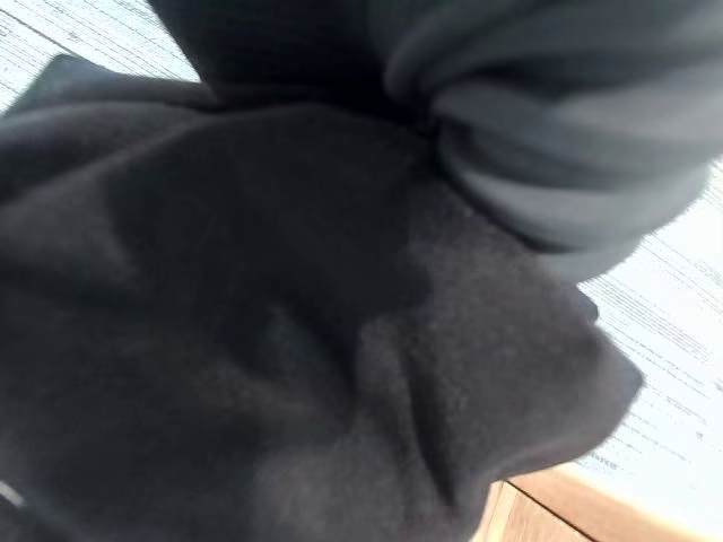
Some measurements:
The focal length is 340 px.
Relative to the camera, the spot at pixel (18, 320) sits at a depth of 8.4 centimetres.
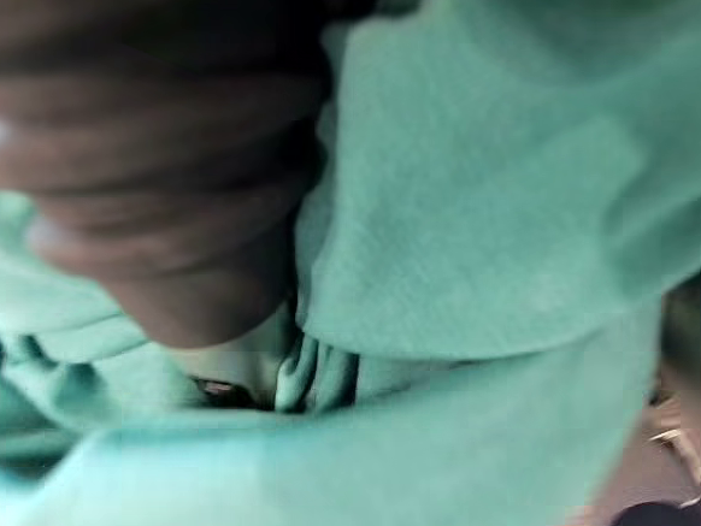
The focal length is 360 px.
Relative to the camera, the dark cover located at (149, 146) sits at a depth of 5.7 centimetres.
